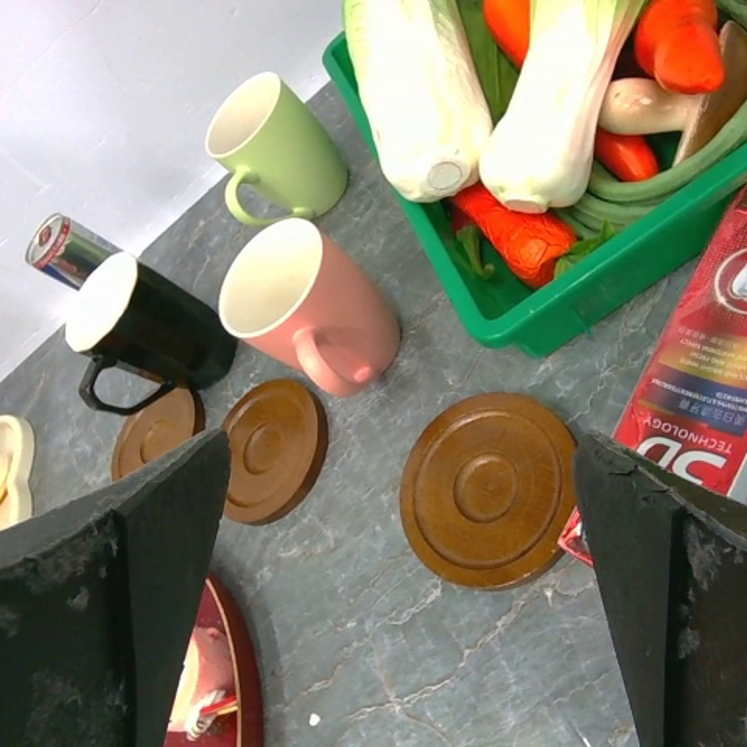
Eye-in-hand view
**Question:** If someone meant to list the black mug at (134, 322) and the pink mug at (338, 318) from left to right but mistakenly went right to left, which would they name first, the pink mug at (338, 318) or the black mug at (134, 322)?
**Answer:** the pink mug

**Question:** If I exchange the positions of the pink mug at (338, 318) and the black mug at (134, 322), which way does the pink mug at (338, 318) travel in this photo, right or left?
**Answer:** left

